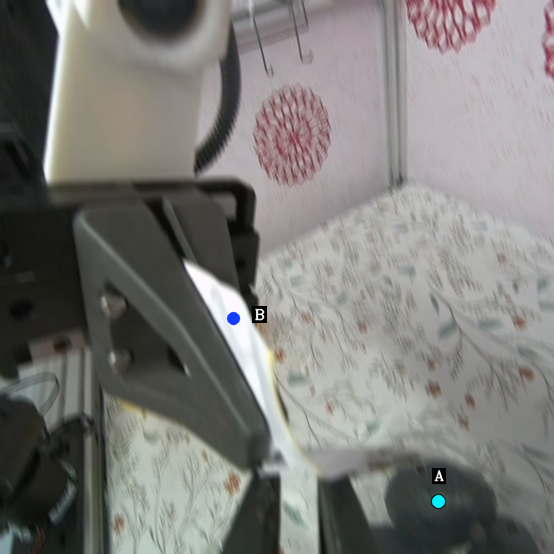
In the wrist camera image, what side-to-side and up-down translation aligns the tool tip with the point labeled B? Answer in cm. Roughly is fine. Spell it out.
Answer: Left by two centimetres, then up by four centimetres
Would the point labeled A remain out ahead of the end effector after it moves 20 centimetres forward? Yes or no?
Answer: No
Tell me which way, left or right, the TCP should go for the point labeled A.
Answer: Right
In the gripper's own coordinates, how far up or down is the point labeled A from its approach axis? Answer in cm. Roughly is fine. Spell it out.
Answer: Down by seventeen centimetres
